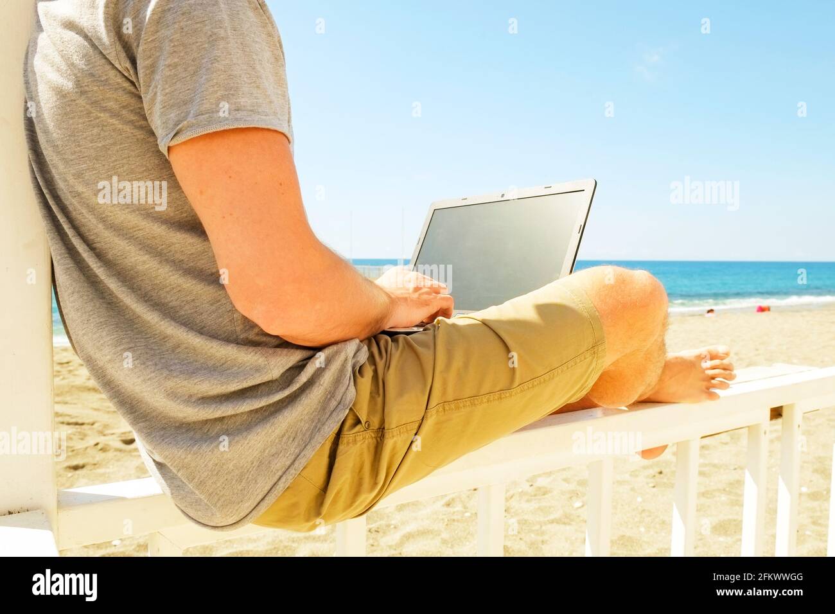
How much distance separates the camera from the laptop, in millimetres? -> around 1071 mm
